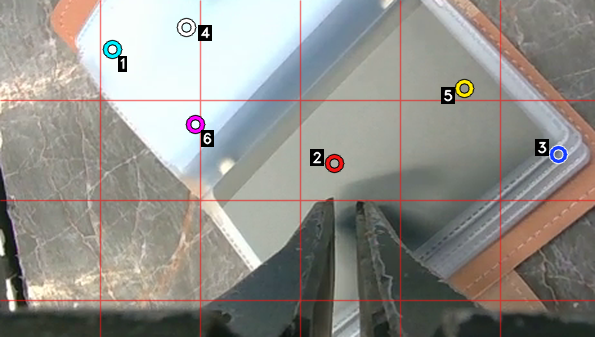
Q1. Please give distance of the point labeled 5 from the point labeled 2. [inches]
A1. About 1.6 in

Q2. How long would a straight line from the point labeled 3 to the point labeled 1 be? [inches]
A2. About 5.3 in

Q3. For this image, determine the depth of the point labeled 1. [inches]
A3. About 7.1 in

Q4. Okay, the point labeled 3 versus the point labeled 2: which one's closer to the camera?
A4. The point labeled 3

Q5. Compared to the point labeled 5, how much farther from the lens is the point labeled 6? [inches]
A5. About 1.3 in

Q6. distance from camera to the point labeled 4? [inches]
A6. About 6.6 in

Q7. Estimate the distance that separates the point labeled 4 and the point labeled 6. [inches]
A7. About 1.1 in

